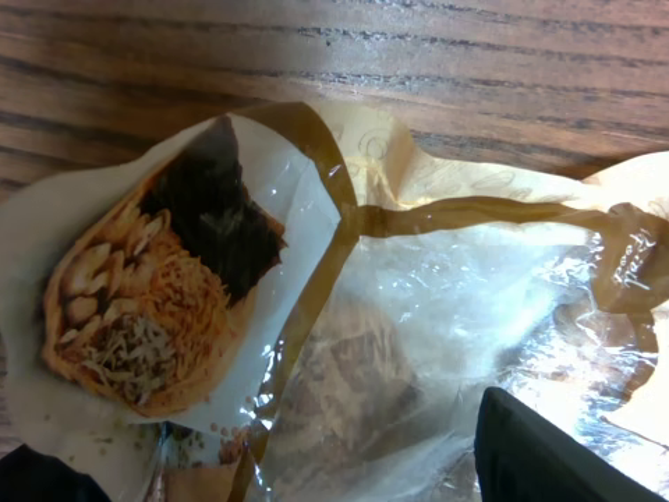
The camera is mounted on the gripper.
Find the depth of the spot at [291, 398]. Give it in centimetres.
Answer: 8.8 centimetres
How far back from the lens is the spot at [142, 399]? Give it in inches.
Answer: 2.6 inches
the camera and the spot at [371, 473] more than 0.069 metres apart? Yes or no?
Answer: Yes
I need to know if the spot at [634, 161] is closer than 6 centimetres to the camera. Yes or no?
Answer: No
